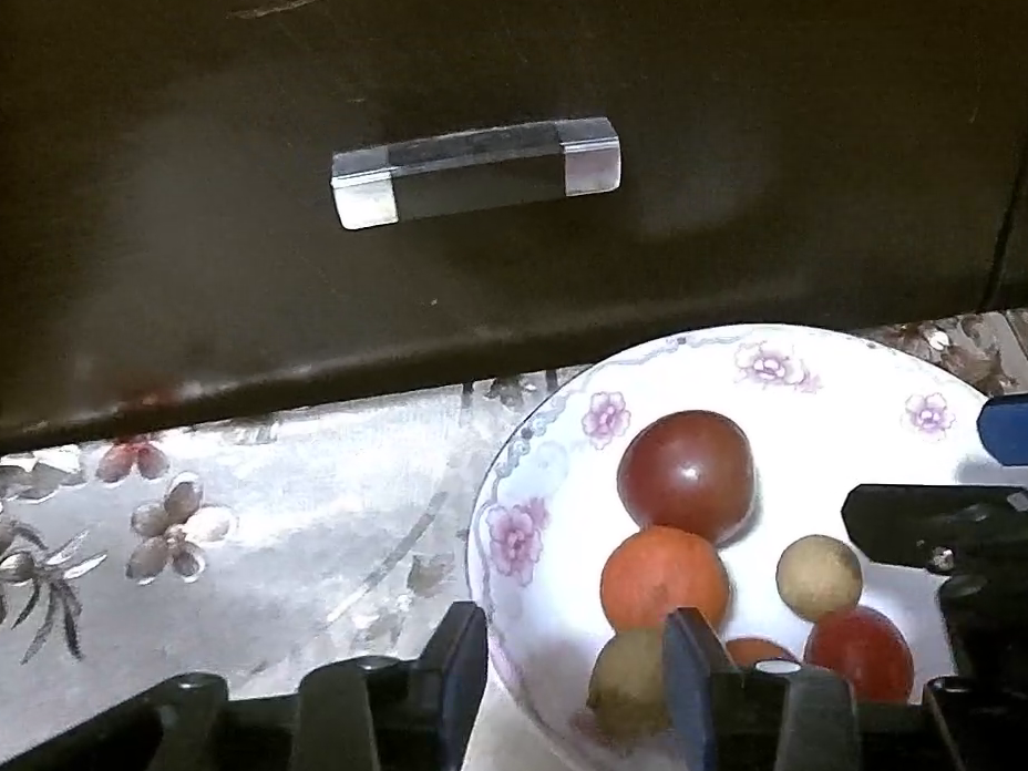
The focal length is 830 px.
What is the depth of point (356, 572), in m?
0.25
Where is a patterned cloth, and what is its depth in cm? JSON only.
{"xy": [250, 552], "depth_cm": 25.9}
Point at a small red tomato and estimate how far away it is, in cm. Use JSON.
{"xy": [854, 641], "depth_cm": 19.7}
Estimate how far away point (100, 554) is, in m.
0.26
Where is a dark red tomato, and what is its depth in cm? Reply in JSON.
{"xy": [688, 466], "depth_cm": 22.9}
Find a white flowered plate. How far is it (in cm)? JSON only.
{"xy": [835, 411], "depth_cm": 27.5}
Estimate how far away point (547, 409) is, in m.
0.26
